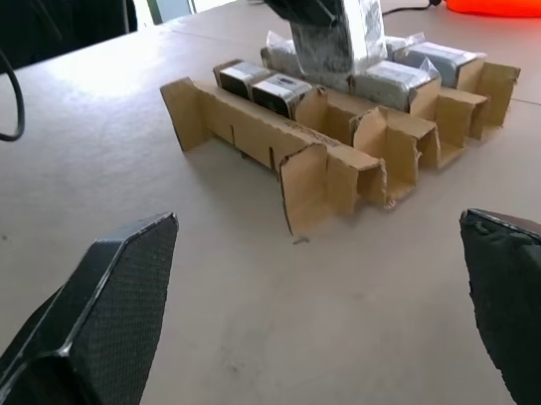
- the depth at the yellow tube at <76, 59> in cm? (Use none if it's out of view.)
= none
- Say whether the spot at pixel <215, 338> sits closer to the lens than the spot at pixel <294, 215> does. Yes or no?
= yes
- distance camera the spot at pixel <259, 271>
(Unit: cm)
= 18.7
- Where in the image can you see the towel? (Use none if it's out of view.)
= none
